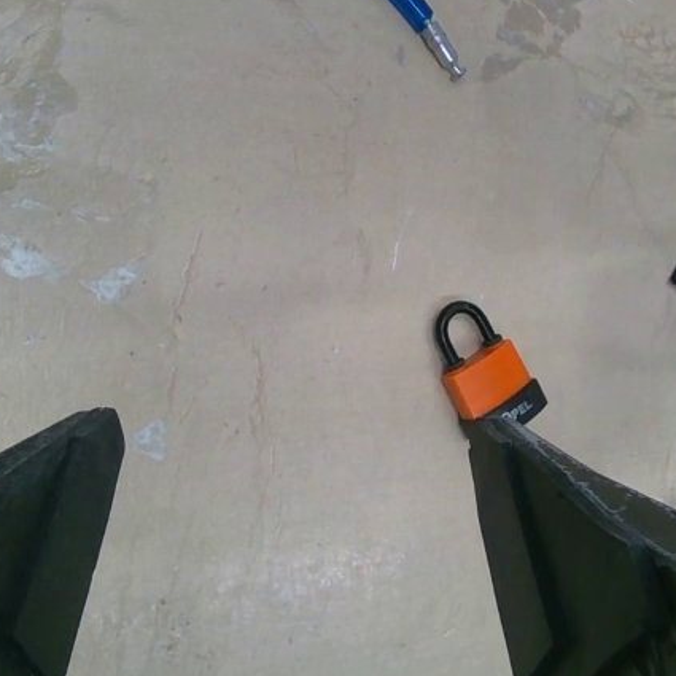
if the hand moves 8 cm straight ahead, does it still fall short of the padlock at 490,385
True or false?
True
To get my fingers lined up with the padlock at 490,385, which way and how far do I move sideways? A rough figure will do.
Right: 9 cm
